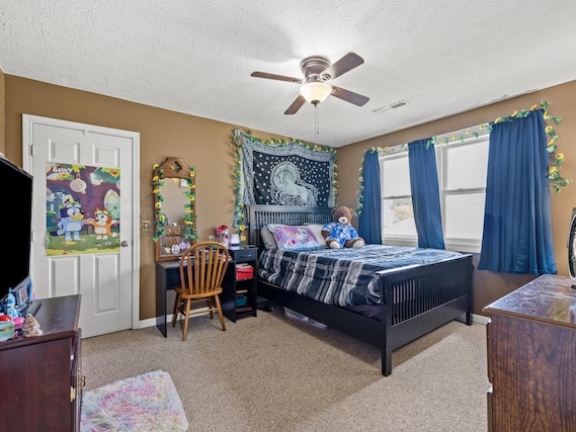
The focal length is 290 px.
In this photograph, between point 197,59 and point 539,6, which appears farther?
point 197,59

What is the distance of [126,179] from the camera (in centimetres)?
320

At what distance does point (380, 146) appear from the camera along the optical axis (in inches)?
170

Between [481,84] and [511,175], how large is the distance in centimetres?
98

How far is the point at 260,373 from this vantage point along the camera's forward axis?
7.41 feet

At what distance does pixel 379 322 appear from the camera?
2.26 m

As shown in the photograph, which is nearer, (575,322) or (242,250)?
(575,322)

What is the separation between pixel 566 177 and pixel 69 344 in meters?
3.92

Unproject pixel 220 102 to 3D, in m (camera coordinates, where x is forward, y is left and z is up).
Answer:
(3.21, 0.74, 1.26)

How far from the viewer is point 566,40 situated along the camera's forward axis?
1973mm

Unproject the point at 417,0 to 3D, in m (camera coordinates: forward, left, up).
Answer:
(1.66, -0.78, 1.28)

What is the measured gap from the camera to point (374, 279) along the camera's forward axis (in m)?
2.30

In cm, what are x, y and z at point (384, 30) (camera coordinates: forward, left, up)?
(194, -67, 128)

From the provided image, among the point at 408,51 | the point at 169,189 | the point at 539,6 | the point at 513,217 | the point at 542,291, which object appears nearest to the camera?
the point at 542,291

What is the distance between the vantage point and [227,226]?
382 cm

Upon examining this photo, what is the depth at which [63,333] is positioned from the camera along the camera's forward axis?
1.20m

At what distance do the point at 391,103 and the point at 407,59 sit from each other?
0.90 metres

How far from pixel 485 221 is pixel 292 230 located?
230 centimetres

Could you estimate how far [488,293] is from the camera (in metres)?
3.10

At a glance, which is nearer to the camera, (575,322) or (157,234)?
(575,322)

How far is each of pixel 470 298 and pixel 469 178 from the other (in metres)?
1.43

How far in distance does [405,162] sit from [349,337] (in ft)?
8.49

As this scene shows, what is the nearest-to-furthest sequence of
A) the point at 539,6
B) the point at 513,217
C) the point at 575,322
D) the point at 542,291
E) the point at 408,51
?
the point at 575,322, the point at 542,291, the point at 539,6, the point at 408,51, the point at 513,217
